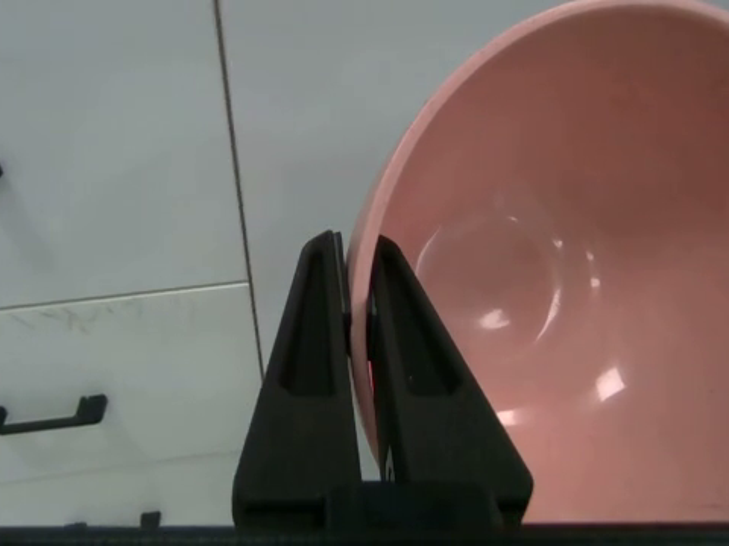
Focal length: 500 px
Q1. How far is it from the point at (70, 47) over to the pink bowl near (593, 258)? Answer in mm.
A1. The 3D distance between the point at (70, 47) and the pink bowl near (593, 258) comes to 264 mm.

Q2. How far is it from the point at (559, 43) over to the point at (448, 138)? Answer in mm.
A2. The 3D distance between the point at (559, 43) and the point at (448, 138) comes to 33 mm.

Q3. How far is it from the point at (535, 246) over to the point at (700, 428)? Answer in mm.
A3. The 3D distance between the point at (535, 246) and the point at (700, 428) comes to 73 mm.

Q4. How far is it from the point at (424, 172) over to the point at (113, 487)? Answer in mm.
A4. The 3D distance between the point at (424, 172) and the point at (113, 487) comes to 514 mm.

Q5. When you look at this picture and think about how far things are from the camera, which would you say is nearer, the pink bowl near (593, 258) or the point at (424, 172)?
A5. Of the pink bowl near (593, 258) and the point at (424, 172), the lower depth value goes to the point at (424, 172).

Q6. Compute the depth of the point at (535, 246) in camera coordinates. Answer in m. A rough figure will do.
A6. The estimated depth of the point at (535, 246) from the camera is 0.18 m.

